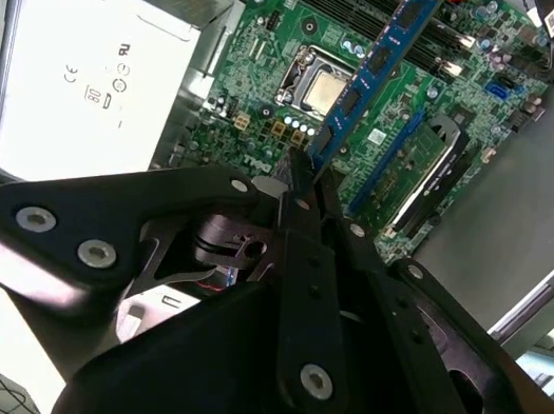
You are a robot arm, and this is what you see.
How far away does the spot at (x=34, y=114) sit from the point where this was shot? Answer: ~20.7 cm.
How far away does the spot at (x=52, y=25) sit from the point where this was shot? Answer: ~18.6 cm.
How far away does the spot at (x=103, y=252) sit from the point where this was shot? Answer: ~7.2 cm.
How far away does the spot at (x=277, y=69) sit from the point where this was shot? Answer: ~33.3 cm.
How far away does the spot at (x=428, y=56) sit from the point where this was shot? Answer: ~32.6 cm.
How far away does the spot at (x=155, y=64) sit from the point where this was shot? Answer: ~19.5 cm.
